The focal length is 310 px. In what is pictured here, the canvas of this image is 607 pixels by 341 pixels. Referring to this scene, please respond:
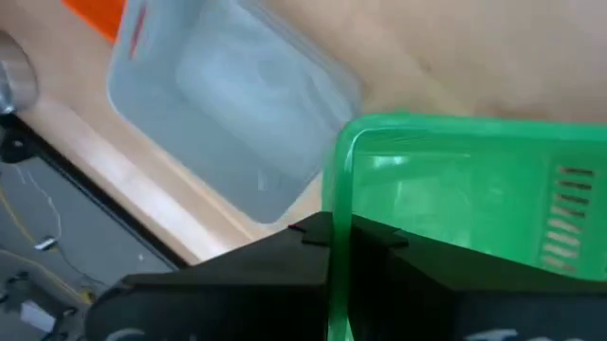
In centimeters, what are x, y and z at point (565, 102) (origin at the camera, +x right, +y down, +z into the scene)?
(23.0, -6.3, 26.8)

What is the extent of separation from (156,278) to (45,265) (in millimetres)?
901

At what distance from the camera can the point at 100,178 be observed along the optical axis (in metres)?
0.525

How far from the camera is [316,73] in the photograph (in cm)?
32.5

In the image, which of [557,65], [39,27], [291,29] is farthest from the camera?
[39,27]

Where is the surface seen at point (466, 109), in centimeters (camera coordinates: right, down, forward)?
(15.5, -6.2, 29.6)

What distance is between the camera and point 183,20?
1.050 ft

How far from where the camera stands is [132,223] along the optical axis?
21.08 inches

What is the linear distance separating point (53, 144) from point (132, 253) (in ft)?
0.768

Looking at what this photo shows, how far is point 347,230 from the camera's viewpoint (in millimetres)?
86

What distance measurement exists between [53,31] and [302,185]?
1.350ft

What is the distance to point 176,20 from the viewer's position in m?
0.315

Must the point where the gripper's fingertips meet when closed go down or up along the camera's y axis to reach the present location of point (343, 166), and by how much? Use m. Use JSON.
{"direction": "up", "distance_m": 0.021}

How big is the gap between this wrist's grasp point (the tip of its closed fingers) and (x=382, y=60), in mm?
242

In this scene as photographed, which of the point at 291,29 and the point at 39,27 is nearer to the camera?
the point at 291,29

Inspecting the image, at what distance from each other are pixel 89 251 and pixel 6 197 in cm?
22.3

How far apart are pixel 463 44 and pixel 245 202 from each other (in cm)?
26.0

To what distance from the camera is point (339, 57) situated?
0.315m

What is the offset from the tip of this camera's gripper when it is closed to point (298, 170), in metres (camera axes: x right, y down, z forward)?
(-0.020, -0.022, 0.265)

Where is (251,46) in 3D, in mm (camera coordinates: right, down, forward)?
(-60, -140, 337)

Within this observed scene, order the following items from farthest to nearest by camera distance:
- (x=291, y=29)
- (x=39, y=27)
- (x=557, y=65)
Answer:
(x=39, y=27) > (x=291, y=29) > (x=557, y=65)

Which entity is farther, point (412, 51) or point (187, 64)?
point (187, 64)

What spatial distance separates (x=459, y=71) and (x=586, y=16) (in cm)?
9.5

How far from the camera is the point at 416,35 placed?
0.284m

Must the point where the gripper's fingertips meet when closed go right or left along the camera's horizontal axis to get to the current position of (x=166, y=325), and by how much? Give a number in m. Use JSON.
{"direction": "left", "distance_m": 0.027}

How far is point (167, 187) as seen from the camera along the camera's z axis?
0.477 metres
